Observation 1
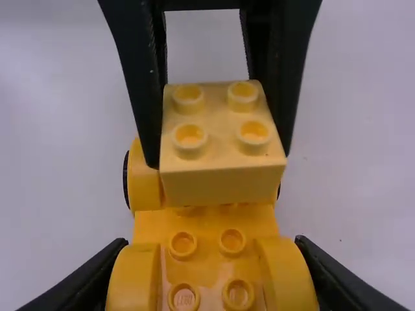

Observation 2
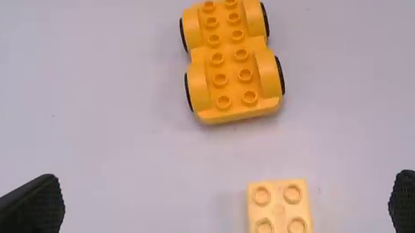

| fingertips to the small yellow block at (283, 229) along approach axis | 5 cm |
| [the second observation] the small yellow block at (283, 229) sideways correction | 3 cm right |
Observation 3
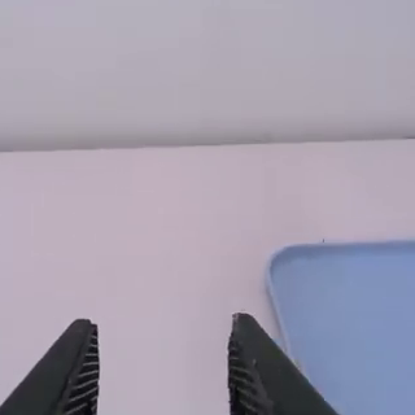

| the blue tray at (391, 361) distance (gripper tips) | 32 cm |
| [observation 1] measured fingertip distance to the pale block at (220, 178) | 4 cm |
